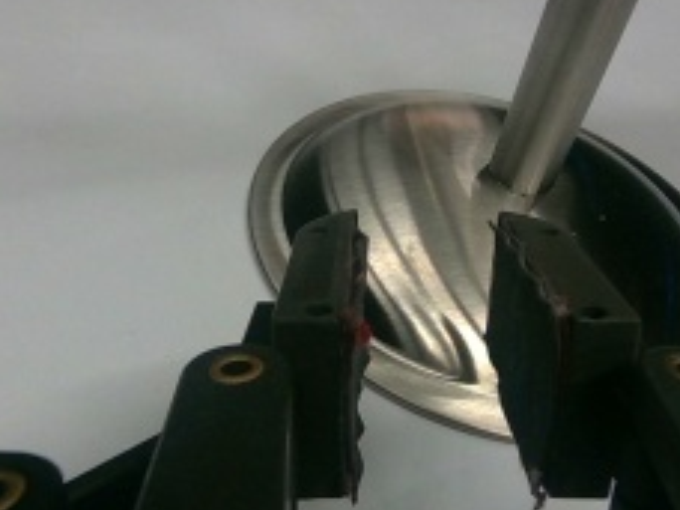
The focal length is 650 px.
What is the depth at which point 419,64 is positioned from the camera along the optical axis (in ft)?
0.875

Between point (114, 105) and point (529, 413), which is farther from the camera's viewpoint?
point (114, 105)

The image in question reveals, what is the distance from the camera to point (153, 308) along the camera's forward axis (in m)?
0.157

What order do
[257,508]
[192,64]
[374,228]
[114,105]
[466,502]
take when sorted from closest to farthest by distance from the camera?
[257,508] → [466,502] → [374,228] → [114,105] → [192,64]

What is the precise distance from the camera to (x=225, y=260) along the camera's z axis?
17.1cm

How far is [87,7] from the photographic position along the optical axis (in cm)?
25.9

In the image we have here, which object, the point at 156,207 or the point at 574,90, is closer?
the point at 574,90

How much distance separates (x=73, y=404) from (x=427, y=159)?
0.126 metres

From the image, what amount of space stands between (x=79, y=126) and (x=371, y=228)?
0.097 metres

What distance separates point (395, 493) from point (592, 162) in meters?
0.135

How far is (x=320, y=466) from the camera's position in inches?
3.14

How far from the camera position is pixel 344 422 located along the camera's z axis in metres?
0.079

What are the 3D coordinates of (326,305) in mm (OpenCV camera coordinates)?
(-2, 6, 78)

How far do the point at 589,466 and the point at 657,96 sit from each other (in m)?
0.244

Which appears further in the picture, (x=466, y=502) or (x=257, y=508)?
(x=466, y=502)

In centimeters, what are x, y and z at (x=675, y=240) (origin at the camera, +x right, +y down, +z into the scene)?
(10.3, -0.5, 19.4)

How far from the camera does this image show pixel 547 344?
3.13 inches

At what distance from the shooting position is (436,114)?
0.227 meters

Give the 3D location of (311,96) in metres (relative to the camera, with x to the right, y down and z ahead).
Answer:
(-0.010, -0.057, 0.235)

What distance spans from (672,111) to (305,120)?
0.163 metres

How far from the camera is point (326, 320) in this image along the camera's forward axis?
0.246 ft

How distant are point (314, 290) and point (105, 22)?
213 millimetres

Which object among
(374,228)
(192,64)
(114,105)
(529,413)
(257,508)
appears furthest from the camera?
(192,64)
